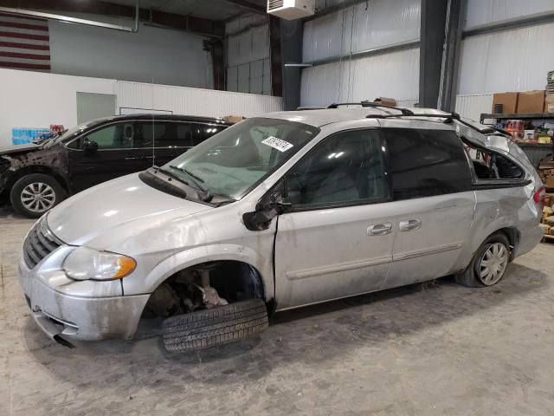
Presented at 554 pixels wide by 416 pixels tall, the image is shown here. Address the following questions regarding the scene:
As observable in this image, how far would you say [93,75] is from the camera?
12.6 m

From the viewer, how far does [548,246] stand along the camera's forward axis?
211 inches

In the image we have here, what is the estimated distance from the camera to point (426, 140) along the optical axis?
306 cm

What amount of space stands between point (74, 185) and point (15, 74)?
5.41 metres

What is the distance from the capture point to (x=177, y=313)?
2.44 metres

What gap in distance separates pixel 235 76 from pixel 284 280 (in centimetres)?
1373

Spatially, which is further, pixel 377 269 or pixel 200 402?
pixel 377 269

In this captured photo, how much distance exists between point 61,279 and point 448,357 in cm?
225

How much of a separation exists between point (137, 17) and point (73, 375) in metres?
11.5

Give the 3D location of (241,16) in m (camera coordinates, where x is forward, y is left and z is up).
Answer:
(13.94, 1.22, 6.49)

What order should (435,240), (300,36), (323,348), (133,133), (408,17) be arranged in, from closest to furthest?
(323,348) < (435,240) < (133,133) < (408,17) < (300,36)

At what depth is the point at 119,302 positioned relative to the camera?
6.67ft

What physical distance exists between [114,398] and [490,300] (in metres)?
2.93

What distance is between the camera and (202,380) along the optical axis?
2.17 meters

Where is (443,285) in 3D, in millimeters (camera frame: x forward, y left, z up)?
(3664, -1490, -693)

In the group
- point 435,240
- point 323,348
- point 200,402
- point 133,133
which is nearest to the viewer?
point 200,402

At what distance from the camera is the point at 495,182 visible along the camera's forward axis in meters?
3.37

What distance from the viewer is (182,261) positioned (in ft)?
6.92

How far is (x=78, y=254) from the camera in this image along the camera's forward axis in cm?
205

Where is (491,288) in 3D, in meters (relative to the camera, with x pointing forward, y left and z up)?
(3.67, -1.92, -0.72)

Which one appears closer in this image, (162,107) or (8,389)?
(8,389)

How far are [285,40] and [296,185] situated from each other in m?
10.9

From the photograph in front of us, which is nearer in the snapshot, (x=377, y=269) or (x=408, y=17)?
(x=377, y=269)
